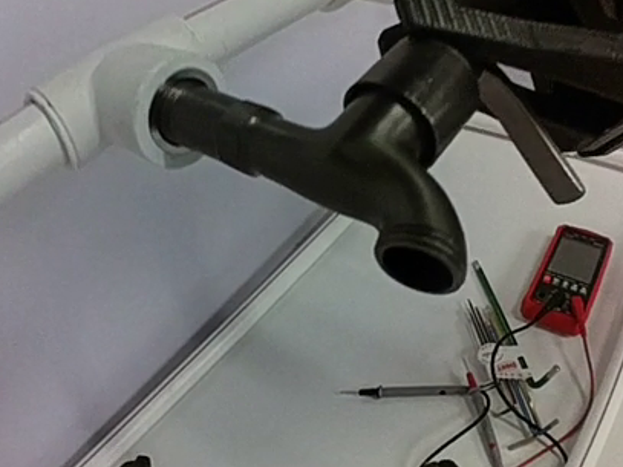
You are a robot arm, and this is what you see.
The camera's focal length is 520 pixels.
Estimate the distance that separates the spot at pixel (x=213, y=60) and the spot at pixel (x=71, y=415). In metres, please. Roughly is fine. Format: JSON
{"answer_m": 0.42}
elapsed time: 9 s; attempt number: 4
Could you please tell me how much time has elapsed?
The elapsed time is 9 seconds.
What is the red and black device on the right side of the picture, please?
A digital multimeter.
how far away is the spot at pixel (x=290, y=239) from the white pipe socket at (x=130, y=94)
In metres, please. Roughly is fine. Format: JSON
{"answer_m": 0.55}
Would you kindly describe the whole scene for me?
A black plastic tap is fitted into a white pipe that runs across the upper left, with part of a dark gripper at the top right. Below it, a white surface holds a red and black handheld meter, its test leads and a bundle of thin tools. A pale wall or panel fills the left side.
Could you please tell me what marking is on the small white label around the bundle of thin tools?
The white label has red lettering printed on it.
